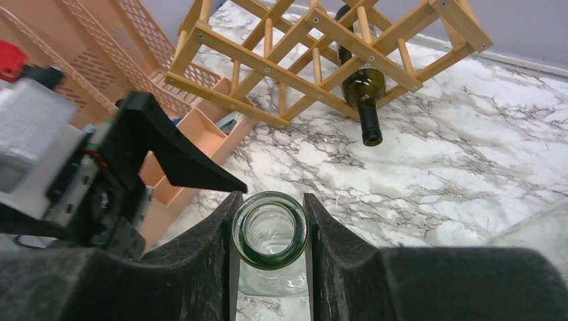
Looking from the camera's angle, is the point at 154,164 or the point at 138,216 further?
the point at 154,164

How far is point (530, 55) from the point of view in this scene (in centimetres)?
56.1

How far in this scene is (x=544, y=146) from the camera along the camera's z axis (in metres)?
0.474

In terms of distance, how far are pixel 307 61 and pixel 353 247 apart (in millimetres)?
527

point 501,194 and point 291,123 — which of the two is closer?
point 501,194

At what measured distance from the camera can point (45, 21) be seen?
484 millimetres

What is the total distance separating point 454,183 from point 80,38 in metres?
0.709

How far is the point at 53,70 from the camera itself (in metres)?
0.142

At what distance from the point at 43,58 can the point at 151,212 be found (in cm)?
33.6

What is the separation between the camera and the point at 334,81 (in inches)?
18.24

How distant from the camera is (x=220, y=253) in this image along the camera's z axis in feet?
0.310

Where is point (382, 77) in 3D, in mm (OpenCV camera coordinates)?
(156, -138, 468)

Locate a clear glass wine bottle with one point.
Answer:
(269, 231)

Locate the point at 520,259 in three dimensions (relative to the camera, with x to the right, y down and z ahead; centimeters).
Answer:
(2.7, 1.1, 3.3)

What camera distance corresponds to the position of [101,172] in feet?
0.633

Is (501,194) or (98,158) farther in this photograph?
(501,194)

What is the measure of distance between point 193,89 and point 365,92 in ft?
0.900

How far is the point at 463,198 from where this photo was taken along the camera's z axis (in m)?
0.453
